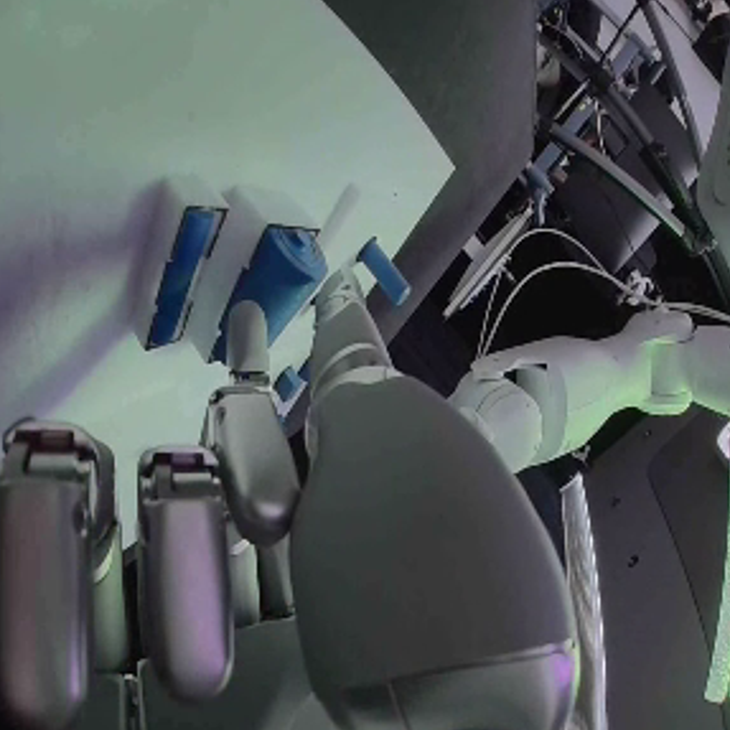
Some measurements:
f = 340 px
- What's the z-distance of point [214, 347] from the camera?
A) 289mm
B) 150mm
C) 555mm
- B
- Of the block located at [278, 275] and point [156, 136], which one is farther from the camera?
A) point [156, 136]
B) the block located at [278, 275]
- B
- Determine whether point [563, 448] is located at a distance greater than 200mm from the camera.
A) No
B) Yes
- B
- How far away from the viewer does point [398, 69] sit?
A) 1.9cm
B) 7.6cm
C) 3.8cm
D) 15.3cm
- D
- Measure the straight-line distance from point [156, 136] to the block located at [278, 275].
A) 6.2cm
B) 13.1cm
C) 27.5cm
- A
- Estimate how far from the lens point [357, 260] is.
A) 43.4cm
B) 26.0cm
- B
